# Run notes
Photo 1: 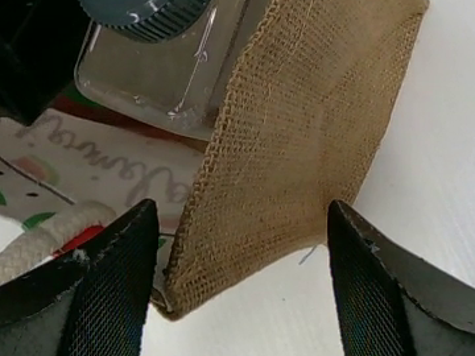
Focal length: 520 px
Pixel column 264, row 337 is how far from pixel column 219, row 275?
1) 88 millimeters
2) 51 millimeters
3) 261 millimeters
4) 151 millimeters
4
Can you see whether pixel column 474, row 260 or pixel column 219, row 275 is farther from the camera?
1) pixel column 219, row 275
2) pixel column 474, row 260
2
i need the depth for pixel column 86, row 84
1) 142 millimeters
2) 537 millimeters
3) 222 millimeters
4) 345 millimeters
1
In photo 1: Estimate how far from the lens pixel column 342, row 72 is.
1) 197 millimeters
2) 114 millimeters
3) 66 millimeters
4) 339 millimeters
1
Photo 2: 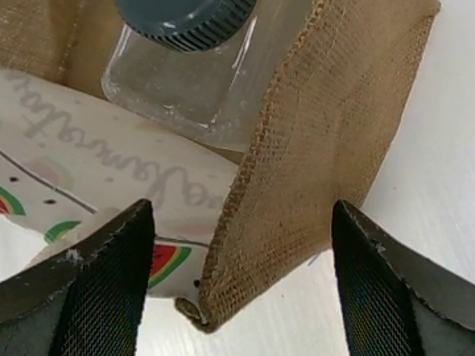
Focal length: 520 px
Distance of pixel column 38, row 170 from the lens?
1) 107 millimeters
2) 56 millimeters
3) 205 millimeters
3
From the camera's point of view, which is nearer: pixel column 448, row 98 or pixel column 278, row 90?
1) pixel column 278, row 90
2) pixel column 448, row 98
1
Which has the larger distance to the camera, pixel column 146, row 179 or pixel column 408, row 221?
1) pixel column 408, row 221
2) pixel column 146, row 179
1
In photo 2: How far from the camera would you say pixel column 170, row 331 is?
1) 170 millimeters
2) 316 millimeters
2
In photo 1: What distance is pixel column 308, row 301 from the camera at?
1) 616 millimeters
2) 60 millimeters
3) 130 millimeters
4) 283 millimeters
4
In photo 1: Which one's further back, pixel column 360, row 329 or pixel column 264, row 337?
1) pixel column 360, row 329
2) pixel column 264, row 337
2
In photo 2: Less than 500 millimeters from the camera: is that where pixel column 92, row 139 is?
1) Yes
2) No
1
